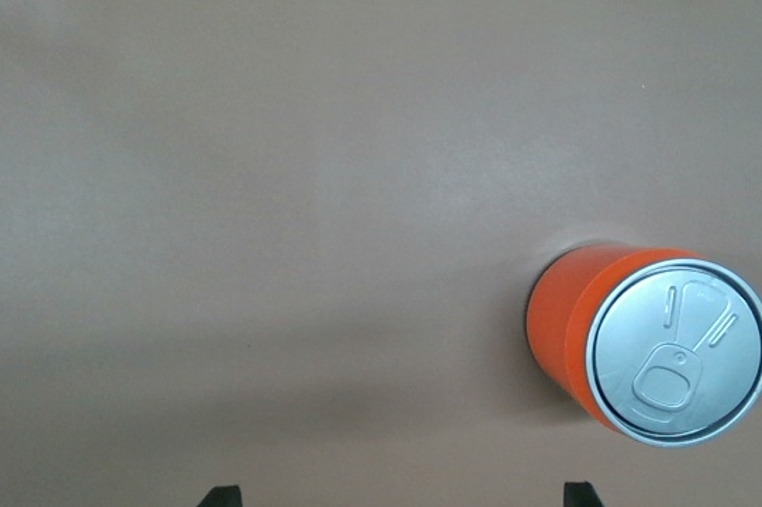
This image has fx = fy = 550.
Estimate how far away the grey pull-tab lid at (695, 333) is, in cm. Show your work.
Actual size ≈ 16.2 cm
Endpoints: (610, 419), (746, 283)
Apparent size = √((746 - 610)² + (419 - 283)²) = 192 px
Distance from the camera = focal length × actual size / apparent size = 550 × 16.2 / 192 = 46.4 cm
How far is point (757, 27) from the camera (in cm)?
63.2
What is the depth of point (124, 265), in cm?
62.6
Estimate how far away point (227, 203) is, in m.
0.624
